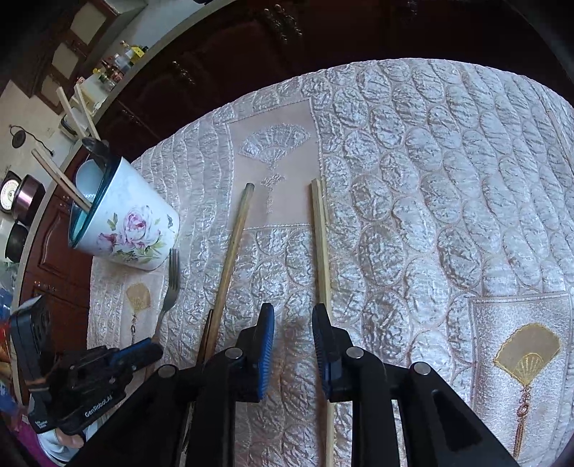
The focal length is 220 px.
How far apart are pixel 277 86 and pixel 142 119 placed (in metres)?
1.02

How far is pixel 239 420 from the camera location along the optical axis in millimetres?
130

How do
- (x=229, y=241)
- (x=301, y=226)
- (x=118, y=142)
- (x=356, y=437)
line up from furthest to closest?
1. (x=118, y=142)
2. (x=229, y=241)
3. (x=301, y=226)
4. (x=356, y=437)

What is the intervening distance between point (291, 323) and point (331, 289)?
0.04 meters

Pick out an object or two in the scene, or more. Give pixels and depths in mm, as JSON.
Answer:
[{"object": "cup", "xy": [126, 223], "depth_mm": 175}, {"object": "quilted white cloth", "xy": [431, 180], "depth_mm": 139}, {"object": "pale chopstick", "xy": [321, 259], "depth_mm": 153}, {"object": "fork", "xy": [172, 296], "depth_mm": 206}, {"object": "darker chopstick", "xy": [231, 259], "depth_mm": 188}]

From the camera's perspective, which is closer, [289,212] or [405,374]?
[405,374]

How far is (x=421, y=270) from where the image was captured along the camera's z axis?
0.403ft

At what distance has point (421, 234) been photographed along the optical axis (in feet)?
0.43

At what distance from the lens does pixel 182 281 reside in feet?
0.68

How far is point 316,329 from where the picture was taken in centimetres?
10.4

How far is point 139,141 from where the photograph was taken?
886mm

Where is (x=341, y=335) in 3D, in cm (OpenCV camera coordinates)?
(2.4, 3.6, 9.3)

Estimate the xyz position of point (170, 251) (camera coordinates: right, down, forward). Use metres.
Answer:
(-0.142, -0.005, 0.238)

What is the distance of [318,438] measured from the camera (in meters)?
0.11

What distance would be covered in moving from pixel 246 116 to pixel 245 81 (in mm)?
665

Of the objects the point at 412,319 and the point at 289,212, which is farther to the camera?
the point at 289,212

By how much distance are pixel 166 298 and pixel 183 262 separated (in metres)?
0.04

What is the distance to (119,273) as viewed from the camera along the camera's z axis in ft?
0.90
